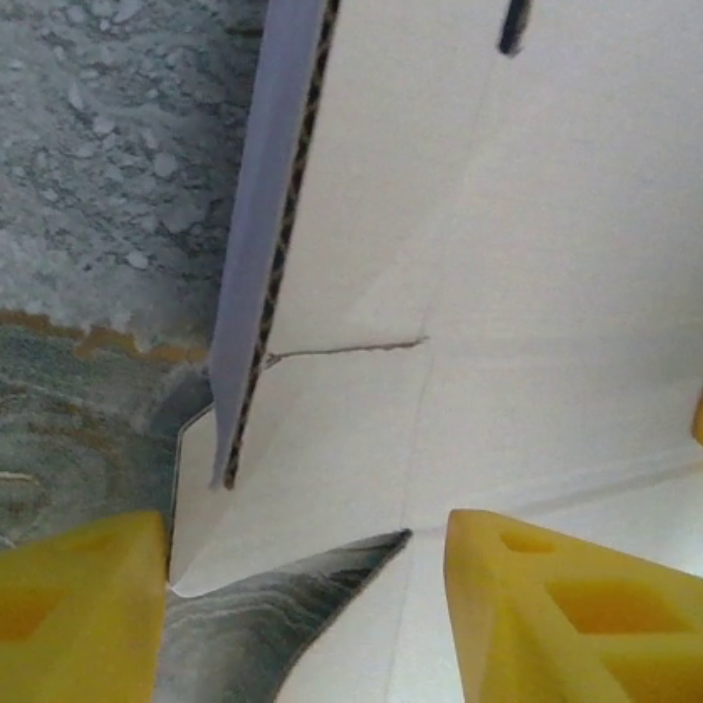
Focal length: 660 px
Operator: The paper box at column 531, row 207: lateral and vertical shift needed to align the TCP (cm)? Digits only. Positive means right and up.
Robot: [+4.5, +3.2]
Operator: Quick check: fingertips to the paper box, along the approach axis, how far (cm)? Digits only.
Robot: 5.7
